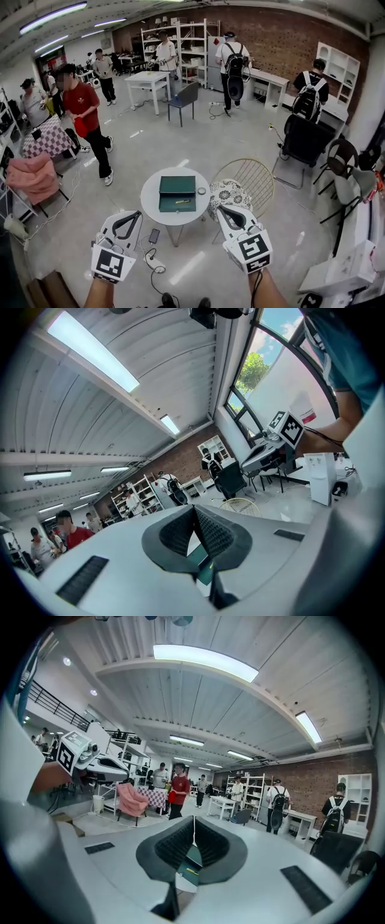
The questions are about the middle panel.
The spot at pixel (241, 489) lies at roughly 2.43 m from the camera.
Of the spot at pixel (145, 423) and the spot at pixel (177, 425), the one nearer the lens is the spot at pixel (145, 423).
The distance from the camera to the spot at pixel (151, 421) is 2.15 m.
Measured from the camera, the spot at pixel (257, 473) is 2.09 m away.
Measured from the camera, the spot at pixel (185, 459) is 4.57 m away.
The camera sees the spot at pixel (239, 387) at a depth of 2.04 m.
